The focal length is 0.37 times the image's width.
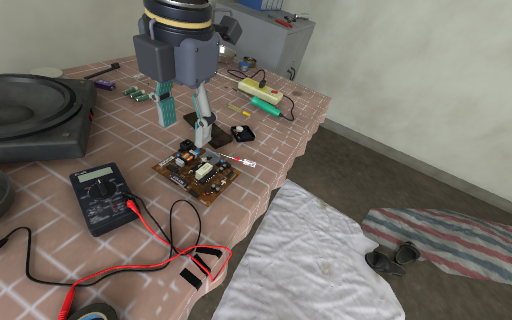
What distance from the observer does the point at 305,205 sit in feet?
4.635

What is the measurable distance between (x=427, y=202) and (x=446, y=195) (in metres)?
0.344

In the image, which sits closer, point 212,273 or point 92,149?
point 212,273

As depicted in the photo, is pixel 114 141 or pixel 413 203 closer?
pixel 114 141

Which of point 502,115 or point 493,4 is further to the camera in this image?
point 502,115

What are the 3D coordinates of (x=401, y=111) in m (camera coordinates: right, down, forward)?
(1.371, -0.457, 1.929)

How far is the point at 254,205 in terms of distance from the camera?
1.415 ft

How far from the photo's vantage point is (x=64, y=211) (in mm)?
330

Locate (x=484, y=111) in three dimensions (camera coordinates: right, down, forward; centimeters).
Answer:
(187.9, -39.9, 168.3)

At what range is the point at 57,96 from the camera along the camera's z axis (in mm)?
454

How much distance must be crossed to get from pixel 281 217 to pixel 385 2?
5.935 ft

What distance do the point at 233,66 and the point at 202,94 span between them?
2.616 ft

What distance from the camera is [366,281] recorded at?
1143 millimetres

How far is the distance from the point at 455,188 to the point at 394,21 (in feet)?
5.689

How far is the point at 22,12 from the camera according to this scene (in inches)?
21.23

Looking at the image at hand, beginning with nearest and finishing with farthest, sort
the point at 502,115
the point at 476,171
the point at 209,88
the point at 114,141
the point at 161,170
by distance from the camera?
1. the point at 161,170
2. the point at 114,141
3. the point at 209,88
4. the point at 502,115
5. the point at 476,171

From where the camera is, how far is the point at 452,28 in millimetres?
1507

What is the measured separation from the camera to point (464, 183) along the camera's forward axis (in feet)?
6.658

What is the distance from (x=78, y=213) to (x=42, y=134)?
16.9cm

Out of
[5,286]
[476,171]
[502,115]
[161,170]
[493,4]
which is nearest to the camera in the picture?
[5,286]

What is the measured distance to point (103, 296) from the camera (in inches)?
10.55

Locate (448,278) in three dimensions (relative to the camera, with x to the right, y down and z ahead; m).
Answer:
(1.217, 0.749, 1.295)

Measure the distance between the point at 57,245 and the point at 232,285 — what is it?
2.731 feet
